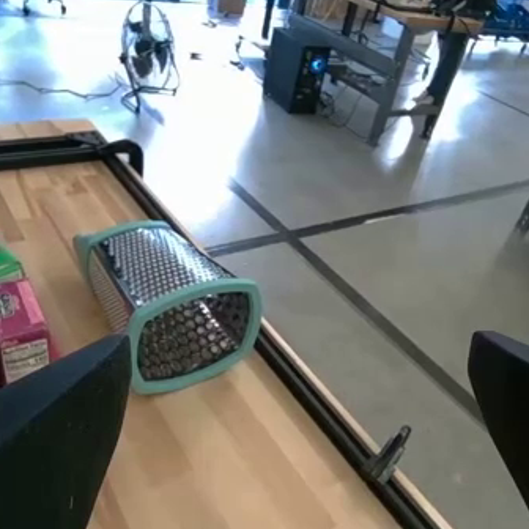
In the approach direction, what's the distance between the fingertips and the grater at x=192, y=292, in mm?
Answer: Around 358 mm
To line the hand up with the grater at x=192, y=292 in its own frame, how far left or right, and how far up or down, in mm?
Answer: Left by 81 mm, down by 135 mm
